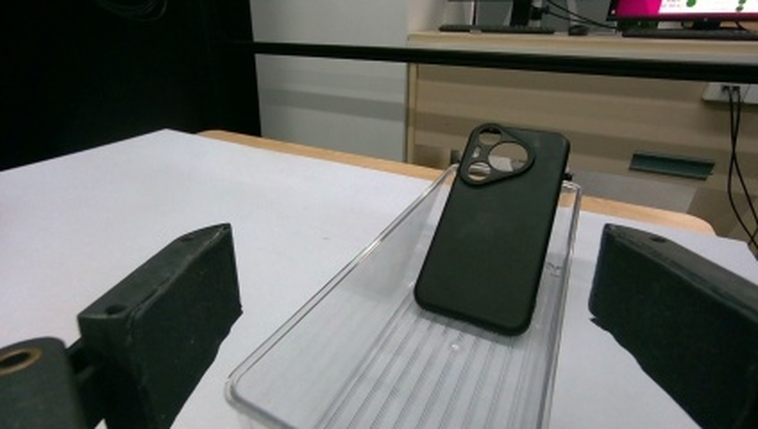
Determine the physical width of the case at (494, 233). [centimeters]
Around 7.4 cm across.
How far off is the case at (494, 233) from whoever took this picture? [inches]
Estimated at 10.7 in.
